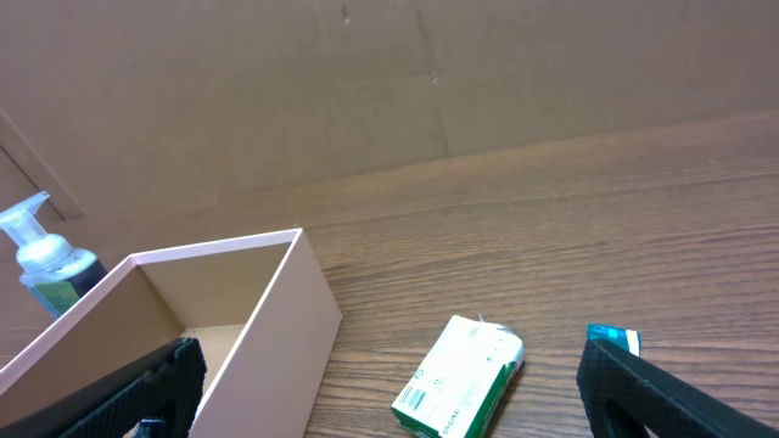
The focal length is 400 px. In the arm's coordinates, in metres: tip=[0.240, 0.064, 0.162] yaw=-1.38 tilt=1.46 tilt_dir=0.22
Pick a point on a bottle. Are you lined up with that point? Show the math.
Bottle: pixel (63, 268)
Going straight down, the gripper lands: below the image
Gap right in the image ≈ -0.363 m
Gap up in the image ≈ 0.248 m
Image right, in the arm's axes = (cos(yaw), sin(yaw)) = (cos(-1.38), sin(-1.38)) = (0.190, -0.982)
Image up, in the arm's axes = (-sin(yaw), cos(yaw)) = (0.982, 0.190)
Move = gap right × image right + gap up × image up = -0.363 × (0.190, -0.982) + 0.248 × (0.982, 0.190) = (0.175, 0.404) m
Goal = tip + move = (0.240, 0.064) + (0.175, 0.404) = (0.415, 0.468) m
Distance to move = √(0.175² + 0.404²) = 0.440 m
Lined up (within 0.02 m)? 0.440 ≥ 0.02, so no
